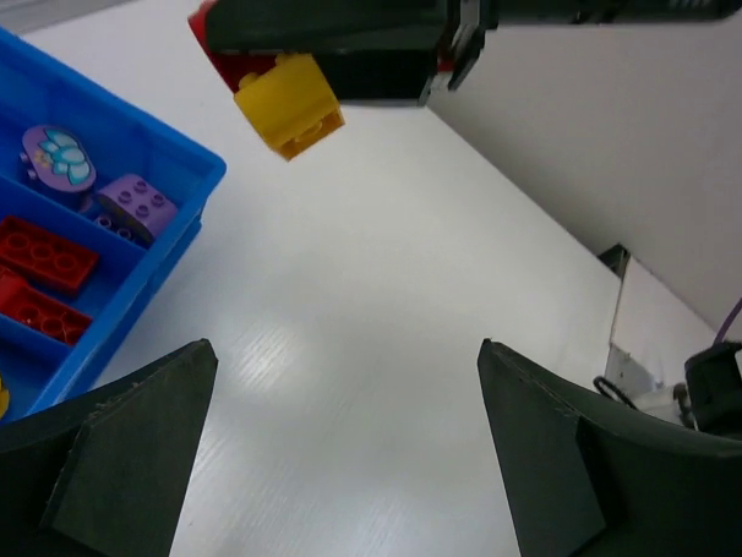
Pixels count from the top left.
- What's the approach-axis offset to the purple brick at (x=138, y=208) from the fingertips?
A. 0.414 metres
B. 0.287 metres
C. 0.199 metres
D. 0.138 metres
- C. 0.199 metres
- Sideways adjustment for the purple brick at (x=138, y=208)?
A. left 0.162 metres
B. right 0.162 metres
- A. left 0.162 metres
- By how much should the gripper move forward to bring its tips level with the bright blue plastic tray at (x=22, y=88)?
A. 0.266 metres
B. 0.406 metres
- A. 0.266 metres
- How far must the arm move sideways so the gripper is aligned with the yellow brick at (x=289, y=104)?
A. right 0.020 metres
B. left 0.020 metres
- B. left 0.020 metres
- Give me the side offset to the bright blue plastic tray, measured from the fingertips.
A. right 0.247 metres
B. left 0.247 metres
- B. left 0.247 metres
